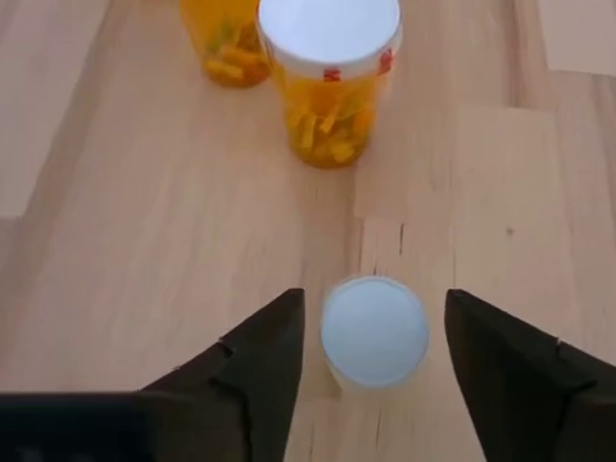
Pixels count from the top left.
The real-world distance between point (x=14, y=300) and point (x=392, y=381) is approximately 153 mm.
Point (x=392, y=381) has a depth from the camera of 94 mm.
Relative to the camera, the white-capped bottle near (x=372, y=333) sits at a depth of 98 mm.
The estimated distance from the white-capped bottle near (x=372, y=333) to point (x=410, y=309) is 11 mm.
The z-distance from the camera to point (x=540, y=103) is 194 mm.
With point (x=410, y=309) set to zero depth, point (x=531, y=240) sits at 69 mm.
Point (x=380, y=113) lies at roughly 196 mm from the camera.
Straight-line distance, point (x=540, y=103) to point (x=16, y=253): 243 mm.
